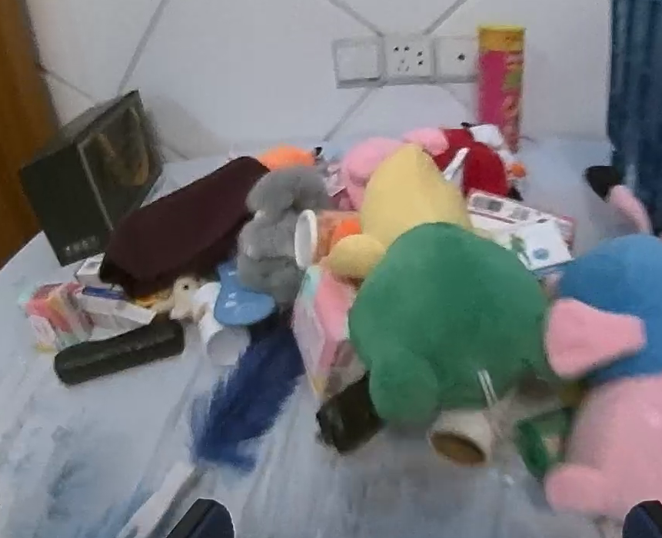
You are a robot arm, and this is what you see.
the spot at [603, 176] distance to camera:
28.5 centimetres.
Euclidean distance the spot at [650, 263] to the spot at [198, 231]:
40.0 centimetres.
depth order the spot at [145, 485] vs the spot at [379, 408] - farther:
The spot at [145, 485].
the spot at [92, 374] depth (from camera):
44.1 centimetres.
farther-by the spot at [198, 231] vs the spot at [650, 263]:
24.7 centimetres.
